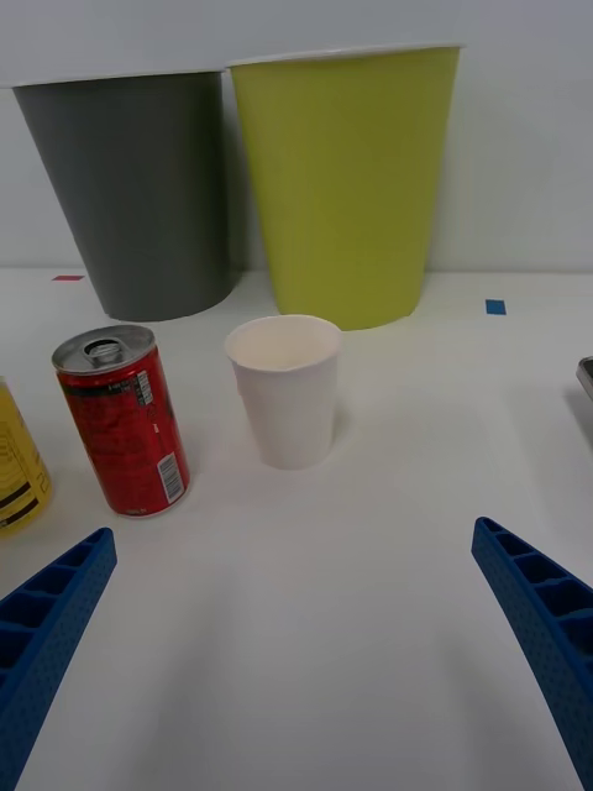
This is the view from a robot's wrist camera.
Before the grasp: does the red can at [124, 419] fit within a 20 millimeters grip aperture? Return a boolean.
False
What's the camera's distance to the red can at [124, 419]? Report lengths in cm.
24.7 centimeters
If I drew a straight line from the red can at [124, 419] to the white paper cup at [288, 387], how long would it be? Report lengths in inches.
3.5 inches
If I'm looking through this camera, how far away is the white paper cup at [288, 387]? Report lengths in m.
0.271 meters
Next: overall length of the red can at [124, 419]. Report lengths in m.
0.111 meters
